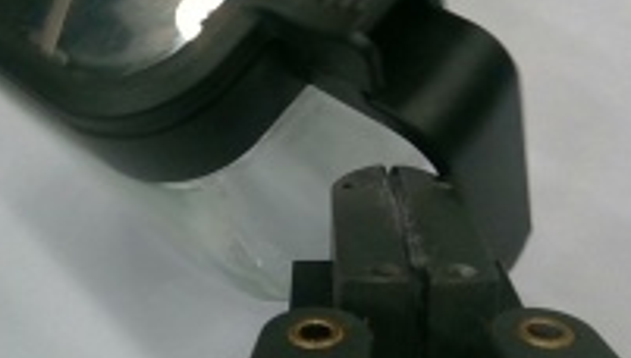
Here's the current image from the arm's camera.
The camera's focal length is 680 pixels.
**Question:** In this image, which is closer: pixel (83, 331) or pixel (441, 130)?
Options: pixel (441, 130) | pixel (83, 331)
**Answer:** pixel (441, 130)

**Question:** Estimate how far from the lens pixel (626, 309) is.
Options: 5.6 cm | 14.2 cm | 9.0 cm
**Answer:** 14.2 cm

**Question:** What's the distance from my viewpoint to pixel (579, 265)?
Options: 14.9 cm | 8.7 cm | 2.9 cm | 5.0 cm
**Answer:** 14.9 cm

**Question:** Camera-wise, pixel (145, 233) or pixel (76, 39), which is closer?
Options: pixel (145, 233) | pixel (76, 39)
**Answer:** pixel (76, 39)

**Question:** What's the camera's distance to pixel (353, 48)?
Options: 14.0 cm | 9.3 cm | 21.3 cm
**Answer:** 9.3 cm

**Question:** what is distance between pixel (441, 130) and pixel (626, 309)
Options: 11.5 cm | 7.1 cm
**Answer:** 7.1 cm

